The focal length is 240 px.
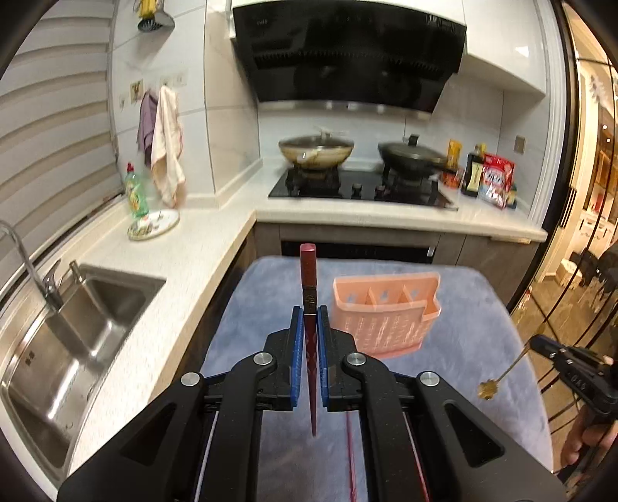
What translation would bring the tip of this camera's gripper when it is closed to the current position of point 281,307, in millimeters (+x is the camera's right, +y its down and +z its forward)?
(-62, 89, 373)

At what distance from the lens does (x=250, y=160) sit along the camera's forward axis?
1110 mm

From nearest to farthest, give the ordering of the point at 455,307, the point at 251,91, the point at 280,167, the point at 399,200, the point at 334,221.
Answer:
the point at 455,307 → the point at 334,221 → the point at 399,200 → the point at 251,91 → the point at 280,167

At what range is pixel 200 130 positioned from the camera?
64.4 cm

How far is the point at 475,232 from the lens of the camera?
748 millimetres

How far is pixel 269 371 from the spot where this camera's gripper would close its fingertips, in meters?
0.061

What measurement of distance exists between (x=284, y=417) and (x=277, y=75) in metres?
1.205

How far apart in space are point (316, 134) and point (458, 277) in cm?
98.6

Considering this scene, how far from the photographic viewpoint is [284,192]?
0.895m

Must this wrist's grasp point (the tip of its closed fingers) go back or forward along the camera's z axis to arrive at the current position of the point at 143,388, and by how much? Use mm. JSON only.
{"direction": "forward", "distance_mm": 129}

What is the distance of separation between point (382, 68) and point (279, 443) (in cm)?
125.2

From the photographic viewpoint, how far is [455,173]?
63.9 centimetres

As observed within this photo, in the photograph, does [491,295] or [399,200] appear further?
[399,200]

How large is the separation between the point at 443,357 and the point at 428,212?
566 millimetres

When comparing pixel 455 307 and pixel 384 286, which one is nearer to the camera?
pixel 384 286

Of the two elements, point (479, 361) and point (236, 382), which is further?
point (479, 361)

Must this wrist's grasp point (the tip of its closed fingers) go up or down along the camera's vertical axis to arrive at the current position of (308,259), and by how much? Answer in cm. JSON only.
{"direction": "up", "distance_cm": 3.1}

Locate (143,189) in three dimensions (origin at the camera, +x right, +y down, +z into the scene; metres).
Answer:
(-0.668, -0.245, 0.762)

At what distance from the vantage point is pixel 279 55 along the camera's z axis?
722 mm

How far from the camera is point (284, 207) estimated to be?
793 mm

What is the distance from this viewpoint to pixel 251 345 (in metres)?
0.420

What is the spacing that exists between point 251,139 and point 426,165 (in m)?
0.829

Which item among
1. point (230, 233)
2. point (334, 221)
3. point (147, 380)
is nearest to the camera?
point (147, 380)

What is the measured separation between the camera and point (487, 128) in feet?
3.243

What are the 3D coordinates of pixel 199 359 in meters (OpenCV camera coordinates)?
(-0.241, 0.236, 0.438)

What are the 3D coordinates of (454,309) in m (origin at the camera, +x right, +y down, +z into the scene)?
(0.349, 0.143, 0.485)

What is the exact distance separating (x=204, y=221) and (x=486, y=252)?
1097mm
